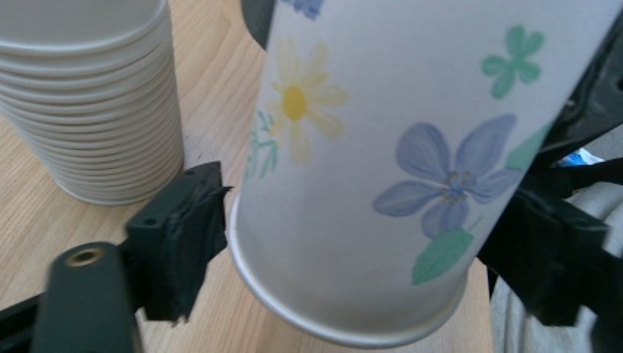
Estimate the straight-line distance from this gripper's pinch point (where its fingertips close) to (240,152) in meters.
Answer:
0.122

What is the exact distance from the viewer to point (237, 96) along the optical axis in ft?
0.800

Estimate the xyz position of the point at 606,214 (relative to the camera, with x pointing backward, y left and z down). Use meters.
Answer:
(-0.226, -0.210, 0.026)

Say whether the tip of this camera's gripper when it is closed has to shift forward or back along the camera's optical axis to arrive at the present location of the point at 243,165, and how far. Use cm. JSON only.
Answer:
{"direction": "forward", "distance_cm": 9.9}

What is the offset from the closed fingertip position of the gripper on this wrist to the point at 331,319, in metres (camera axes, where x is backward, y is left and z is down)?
(0.029, 0.004, 0.030)

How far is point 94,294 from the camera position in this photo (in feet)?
0.178

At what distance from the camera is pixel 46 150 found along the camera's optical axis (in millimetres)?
139

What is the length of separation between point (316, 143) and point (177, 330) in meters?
0.139

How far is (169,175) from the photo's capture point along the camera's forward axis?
0.187 metres

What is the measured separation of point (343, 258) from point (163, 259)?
0.039 m

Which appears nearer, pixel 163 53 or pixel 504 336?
pixel 163 53

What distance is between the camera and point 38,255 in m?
0.156

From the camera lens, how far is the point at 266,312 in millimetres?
169

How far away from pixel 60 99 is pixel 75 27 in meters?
0.030

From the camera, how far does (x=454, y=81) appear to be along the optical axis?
51 mm

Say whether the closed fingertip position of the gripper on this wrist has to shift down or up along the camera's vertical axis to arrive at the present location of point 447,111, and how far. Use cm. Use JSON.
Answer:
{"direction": "up", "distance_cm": 1.8}

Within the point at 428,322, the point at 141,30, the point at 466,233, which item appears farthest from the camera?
the point at 141,30

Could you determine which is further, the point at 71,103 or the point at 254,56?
the point at 254,56

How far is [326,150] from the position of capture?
6.2 centimetres

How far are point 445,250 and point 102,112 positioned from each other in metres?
0.131

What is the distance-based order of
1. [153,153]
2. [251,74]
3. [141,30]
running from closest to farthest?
[141,30]
[153,153]
[251,74]

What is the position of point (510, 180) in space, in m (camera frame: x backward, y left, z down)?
(-0.055, -0.035, 0.001)

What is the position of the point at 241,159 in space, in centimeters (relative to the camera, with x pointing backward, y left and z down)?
(-21.5, 4.7, -1.2)

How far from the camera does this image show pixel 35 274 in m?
0.151

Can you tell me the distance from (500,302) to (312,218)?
215 millimetres

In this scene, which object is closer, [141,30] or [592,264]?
[592,264]

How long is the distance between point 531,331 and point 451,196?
0.614 ft
